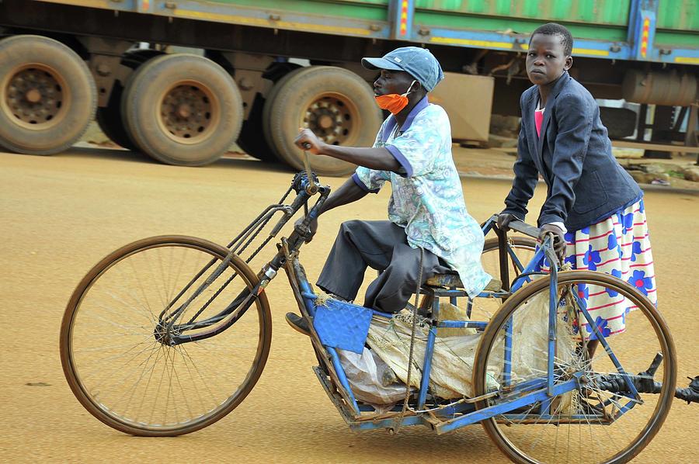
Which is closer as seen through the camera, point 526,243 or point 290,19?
point 526,243

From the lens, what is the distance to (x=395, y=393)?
318cm

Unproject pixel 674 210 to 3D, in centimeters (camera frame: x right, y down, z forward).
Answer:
(359, -24, 988)

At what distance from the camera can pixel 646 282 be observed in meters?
3.62

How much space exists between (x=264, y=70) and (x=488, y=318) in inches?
311

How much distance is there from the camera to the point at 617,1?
11133 millimetres

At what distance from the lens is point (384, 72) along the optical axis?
3.21 meters

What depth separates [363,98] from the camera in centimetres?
1070

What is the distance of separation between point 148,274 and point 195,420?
1.25m

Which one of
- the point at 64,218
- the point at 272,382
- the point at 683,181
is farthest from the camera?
the point at 683,181

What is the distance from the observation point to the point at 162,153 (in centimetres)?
1017

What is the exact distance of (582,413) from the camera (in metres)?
3.27

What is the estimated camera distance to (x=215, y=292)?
3.29 meters

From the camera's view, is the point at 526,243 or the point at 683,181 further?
the point at 683,181

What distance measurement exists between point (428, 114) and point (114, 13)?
792 centimetres

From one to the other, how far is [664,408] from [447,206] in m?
1.05

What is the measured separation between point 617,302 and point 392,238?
0.86 m

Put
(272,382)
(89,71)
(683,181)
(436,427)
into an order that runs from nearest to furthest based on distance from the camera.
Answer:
(436,427)
(272,382)
(89,71)
(683,181)

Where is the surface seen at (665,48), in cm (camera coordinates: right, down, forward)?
(399, -232, 1129)

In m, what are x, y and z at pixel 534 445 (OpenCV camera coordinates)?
(0.70, 0.81, 3.38)

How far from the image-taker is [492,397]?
10.5 ft

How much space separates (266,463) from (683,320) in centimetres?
322

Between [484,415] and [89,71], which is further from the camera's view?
[89,71]
